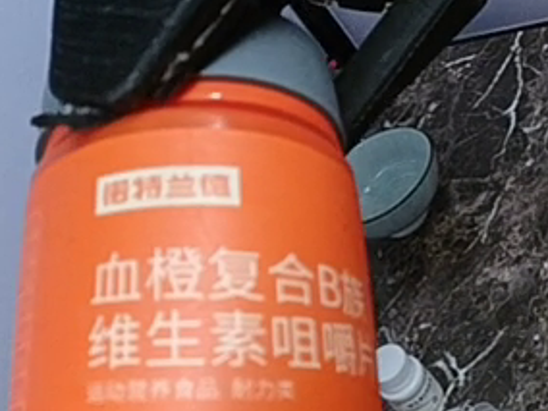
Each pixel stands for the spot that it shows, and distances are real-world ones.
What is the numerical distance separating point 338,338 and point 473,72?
0.652 meters

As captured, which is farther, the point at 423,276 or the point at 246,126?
the point at 423,276

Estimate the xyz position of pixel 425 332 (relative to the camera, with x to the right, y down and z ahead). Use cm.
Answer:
(11.6, 9.7, 49.2)

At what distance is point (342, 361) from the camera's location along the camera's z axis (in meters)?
0.080

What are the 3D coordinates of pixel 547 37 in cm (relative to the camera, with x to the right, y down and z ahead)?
(28.7, -16.7, 63.5)

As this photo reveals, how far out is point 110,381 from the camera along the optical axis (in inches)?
2.81

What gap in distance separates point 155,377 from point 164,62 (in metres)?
0.039

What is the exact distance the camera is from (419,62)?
0.455 ft

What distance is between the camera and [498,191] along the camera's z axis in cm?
54.0

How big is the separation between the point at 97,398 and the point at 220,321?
17 mm

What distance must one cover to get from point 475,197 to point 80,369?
521 millimetres

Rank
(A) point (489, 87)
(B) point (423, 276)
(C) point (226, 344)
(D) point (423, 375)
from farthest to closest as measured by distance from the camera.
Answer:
(A) point (489, 87) > (B) point (423, 276) > (D) point (423, 375) > (C) point (226, 344)

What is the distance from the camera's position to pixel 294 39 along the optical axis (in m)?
0.101

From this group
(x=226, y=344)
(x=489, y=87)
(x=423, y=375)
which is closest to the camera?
(x=226, y=344)

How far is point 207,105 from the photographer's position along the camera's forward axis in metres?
0.087

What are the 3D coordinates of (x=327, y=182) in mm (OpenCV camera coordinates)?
(7, -3, 92)

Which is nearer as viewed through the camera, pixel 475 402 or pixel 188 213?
pixel 188 213

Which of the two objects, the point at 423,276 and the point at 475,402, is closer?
the point at 475,402

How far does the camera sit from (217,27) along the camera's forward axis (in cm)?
8.5

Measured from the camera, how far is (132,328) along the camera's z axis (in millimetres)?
73

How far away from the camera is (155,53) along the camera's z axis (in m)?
0.081
